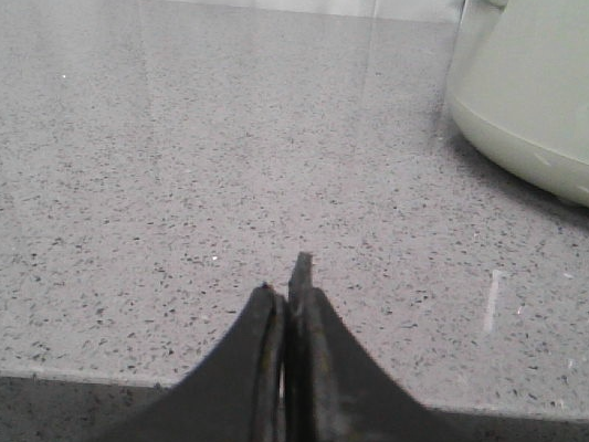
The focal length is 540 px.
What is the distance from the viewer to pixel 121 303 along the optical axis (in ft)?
0.70

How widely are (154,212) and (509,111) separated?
19.2cm

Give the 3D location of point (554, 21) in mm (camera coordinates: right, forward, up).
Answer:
(124, 257, 95)

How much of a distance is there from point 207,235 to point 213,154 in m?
0.09

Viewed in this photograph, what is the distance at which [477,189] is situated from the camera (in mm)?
315

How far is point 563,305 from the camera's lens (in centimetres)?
22.9

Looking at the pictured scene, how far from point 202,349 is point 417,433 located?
0.14m

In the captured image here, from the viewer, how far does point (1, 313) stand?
0.673 feet

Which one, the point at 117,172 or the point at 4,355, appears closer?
the point at 4,355

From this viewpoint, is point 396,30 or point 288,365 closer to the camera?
point 288,365

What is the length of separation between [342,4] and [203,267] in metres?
0.59

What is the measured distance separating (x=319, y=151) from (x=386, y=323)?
0.16 m

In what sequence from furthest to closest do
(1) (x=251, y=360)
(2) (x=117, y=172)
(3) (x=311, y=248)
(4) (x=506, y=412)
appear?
(2) (x=117, y=172) → (3) (x=311, y=248) → (4) (x=506, y=412) → (1) (x=251, y=360)

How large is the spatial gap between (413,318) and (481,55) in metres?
0.17

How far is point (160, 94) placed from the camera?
41.8cm

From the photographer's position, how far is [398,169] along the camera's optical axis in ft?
1.08

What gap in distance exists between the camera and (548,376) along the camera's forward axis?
195 millimetres

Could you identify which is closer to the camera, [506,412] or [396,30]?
[506,412]

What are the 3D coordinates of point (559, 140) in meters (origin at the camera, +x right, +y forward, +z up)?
(0.131, 0.267, 0.040)

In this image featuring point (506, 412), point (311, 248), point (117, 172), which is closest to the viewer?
point (506, 412)

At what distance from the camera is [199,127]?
368mm

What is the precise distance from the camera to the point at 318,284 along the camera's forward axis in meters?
0.23

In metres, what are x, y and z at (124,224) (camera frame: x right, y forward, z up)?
(-0.081, 0.260, -0.002)
